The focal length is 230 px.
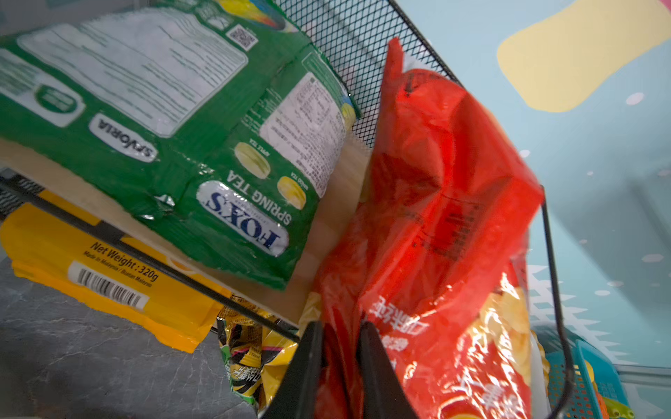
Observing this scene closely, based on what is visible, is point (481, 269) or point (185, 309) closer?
point (481, 269)

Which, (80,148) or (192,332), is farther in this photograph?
(192,332)

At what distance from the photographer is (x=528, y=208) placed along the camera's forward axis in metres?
0.094

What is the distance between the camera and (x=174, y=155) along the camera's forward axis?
3.70 inches

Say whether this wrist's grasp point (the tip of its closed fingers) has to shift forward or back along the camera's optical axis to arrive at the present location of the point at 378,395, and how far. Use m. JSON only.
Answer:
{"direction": "back", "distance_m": 0.034}

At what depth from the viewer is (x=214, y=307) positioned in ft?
0.573

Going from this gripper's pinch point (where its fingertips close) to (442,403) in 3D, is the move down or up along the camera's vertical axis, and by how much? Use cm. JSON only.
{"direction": "down", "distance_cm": 2.3}

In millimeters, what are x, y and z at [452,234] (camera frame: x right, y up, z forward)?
(46, -12, 96)

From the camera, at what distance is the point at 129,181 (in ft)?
0.303

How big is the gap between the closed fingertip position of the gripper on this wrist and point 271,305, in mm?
43

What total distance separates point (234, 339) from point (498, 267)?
0.733 ft

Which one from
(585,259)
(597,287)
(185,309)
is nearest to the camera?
(185,309)

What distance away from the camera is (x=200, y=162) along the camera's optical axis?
0.097 meters

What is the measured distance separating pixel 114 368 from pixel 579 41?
483mm

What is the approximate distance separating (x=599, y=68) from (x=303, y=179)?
305mm

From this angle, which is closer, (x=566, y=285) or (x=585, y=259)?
(x=585, y=259)

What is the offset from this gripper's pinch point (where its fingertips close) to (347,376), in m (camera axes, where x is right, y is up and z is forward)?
(0.003, -0.002, -0.018)

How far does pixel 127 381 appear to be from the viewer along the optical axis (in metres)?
0.193

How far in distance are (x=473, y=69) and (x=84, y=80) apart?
0.303 metres

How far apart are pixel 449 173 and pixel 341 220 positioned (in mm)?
81

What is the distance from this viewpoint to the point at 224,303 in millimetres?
117

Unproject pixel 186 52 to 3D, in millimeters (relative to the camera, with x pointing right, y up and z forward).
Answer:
(-68, 62, 103)

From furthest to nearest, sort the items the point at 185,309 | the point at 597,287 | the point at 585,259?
1. the point at 597,287
2. the point at 585,259
3. the point at 185,309

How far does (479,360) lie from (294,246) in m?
0.092

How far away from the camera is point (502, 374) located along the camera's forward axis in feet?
0.333

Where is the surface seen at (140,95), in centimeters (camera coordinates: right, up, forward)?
(-7.8, 3.9, 9.2)

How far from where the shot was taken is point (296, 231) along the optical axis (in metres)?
0.117
